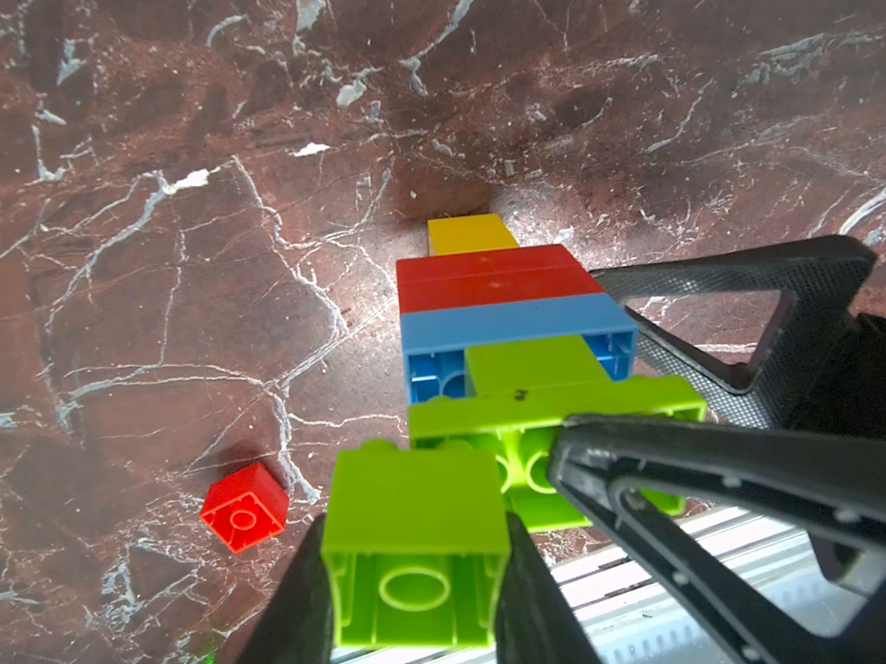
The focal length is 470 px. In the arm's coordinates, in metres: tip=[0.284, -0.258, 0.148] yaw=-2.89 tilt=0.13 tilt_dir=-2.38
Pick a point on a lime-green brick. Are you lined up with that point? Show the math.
Lime-green brick: at (416, 501)
Going straight down, the gripper lands at: (416, 532)
Gap right in the picture ≈ 0.000 m
Gap up in the picture ≈ 0.015 m
Picture right, in the arm's axes = (cos(yaw), sin(yaw)) = (cos(-2.89), sin(-2.89)) = (-0.969, -0.249)
Picture up, in the arm's axes = (-sin(yaw), cos(yaw)) = (0.249, -0.969)
Move = gap right · picture right + gap up · picture up = 0.000 · (-0.969, -0.249) + 0.015 · (0.249, -0.969) = (0.004, -0.015) m
Target = tip + move = (0.284, -0.258) + (0.004, -0.015) = (0.288, -0.273) m
Distance to move = √(0.004² + (-0.015)²) = 0.016 m
Lined up (within 0.02 m)? 0.016 < 0.02, so yes
